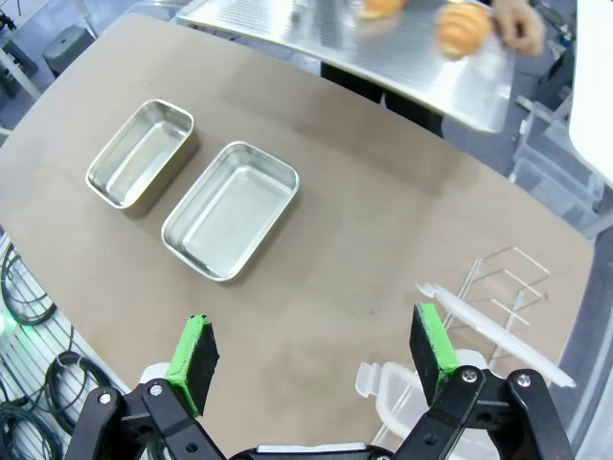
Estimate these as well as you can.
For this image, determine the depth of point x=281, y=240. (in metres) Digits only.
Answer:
0.491
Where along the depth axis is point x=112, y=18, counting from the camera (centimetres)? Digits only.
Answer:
191.8
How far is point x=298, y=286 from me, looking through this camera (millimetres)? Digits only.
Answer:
469
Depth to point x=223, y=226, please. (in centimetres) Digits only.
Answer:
50.1
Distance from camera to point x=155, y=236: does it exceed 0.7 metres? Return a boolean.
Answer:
False
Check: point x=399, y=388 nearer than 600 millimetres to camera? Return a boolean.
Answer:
True
